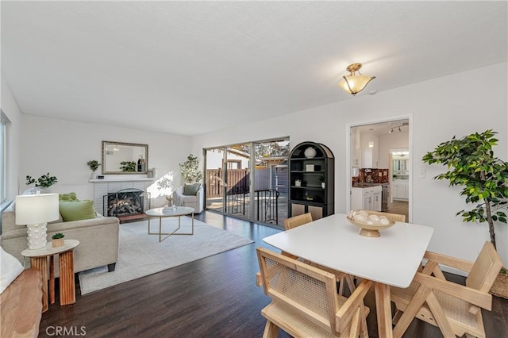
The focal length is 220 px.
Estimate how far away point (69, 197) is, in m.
3.539
